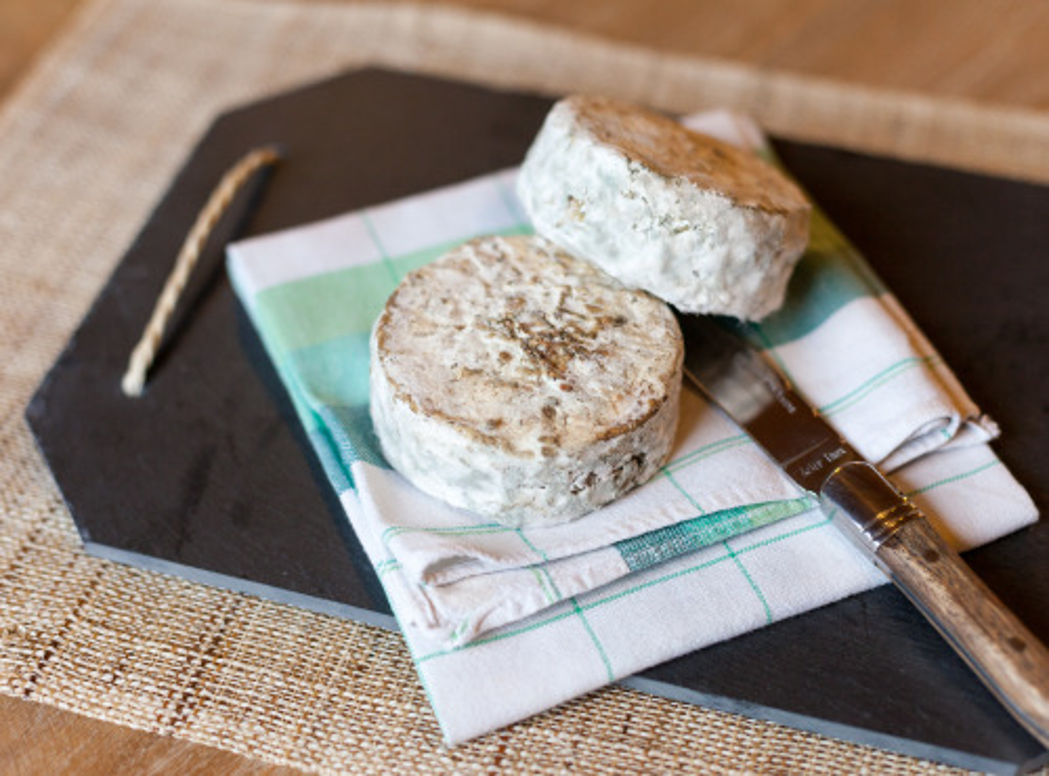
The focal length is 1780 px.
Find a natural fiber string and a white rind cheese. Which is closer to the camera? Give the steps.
Natural fiber string: pixel (189, 263), depth ≈ 52.7 cm
White rind cheese: pixel (523, 382), depth ≈ 43.6 cm
Compare the depths: 43.6 < 52.7
Closer to the camera: white rind cheese
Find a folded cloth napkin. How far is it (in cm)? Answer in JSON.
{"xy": [651, 535], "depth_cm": 44.4}
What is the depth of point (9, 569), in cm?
46.3
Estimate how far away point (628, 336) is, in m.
0.451
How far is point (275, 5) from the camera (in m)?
0.697
